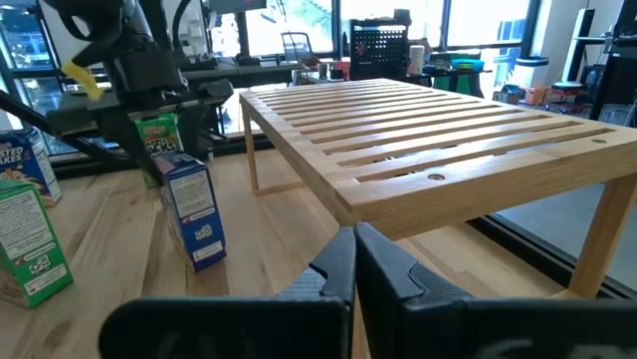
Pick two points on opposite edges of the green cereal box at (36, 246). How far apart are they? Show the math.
True size ~ 12.0 cm
Edges: (36, 188), (36, 305)
Apparent size = 305 - 188 = 117 px
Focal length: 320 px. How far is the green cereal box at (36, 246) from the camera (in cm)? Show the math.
Depth = focal length * true size / apparent size = 320 * 12.0 / 117 = 32.8 cm
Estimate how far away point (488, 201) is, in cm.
18.9
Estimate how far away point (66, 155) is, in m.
0.690
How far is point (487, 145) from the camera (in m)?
0.222
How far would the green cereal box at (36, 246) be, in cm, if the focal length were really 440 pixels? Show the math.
Depth = focal length * true size / apparent size = 440 * 12.0 / 117 = 45.1 cm
